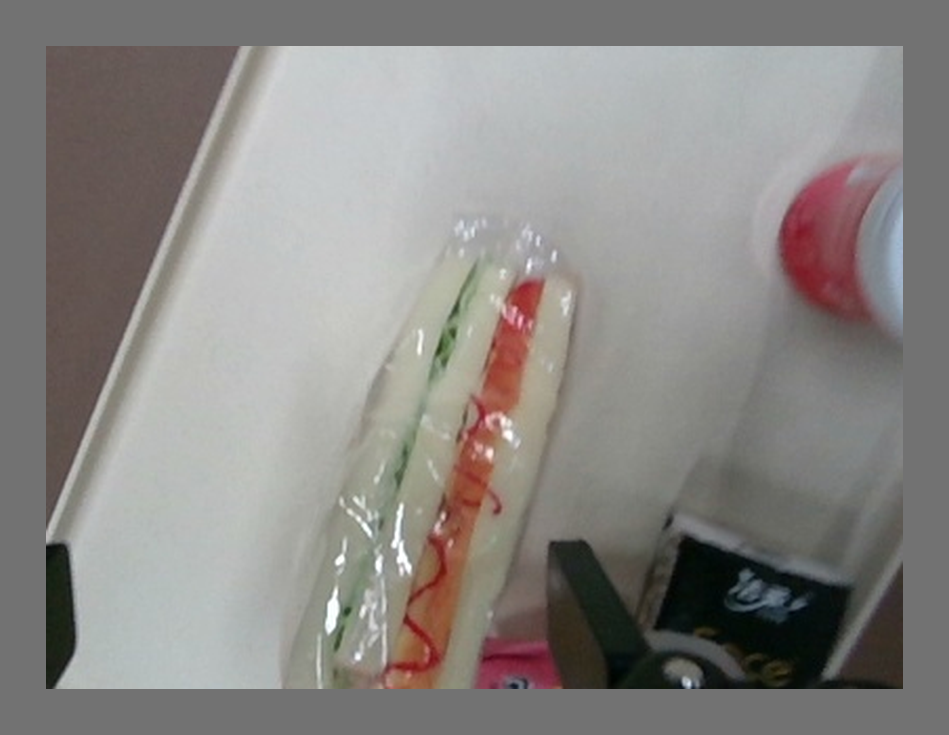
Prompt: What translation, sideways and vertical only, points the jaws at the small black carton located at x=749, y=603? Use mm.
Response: right 127 millimetres; down 60 millimetres

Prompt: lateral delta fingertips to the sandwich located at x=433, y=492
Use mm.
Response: right 28 millimetres

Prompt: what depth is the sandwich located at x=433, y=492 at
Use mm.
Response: 226 millimetres

